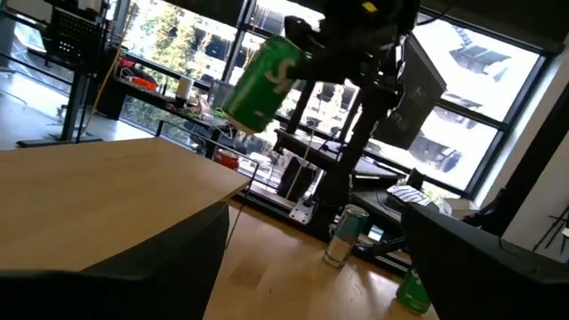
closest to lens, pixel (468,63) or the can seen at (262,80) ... can seen at (262,80)
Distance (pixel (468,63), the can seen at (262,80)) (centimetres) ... 369.7
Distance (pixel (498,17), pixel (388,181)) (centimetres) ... 288.0
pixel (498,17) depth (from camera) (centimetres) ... 298.8
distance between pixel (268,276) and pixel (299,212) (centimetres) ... 30.1
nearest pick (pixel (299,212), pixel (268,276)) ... pixel (268,276)
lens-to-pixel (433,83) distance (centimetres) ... 125.9
